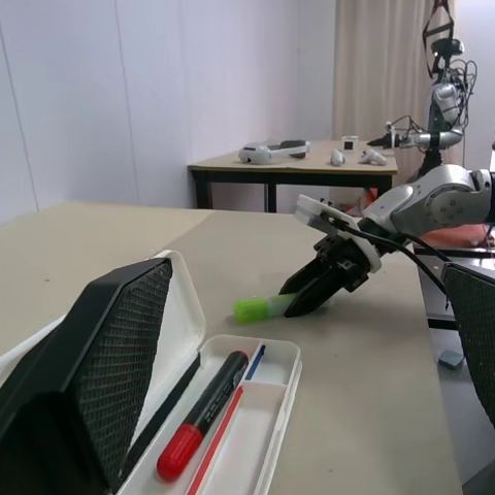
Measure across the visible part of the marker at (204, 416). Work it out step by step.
Actual size ≈ 1.8 cm
Edges: (192, 408), (213, 422)
Apparent size = sqrt((213 - 192)^2 + (422 - 408)^2) = 25 px
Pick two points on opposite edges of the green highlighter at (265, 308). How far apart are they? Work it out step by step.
Actual size ≈ 5.8 cm
Edges: (233, 313), (289, 305)
Apparent size = sqrt((289 - 233)^2 + (313 - 305)^2) = 57 px
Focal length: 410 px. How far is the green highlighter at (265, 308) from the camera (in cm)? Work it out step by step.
Distance from the camera = focal length * actual size / apparent size = 410 * 5.8 / 57 = 41.7 cm
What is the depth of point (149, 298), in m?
0.087
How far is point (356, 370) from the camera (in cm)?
33.2
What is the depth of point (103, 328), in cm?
6.6
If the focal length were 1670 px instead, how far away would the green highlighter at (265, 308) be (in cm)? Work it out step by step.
Distance from the camera = focal length * actual size / apparent size = 1670 * 5.8 / 57 = 169.9 cm
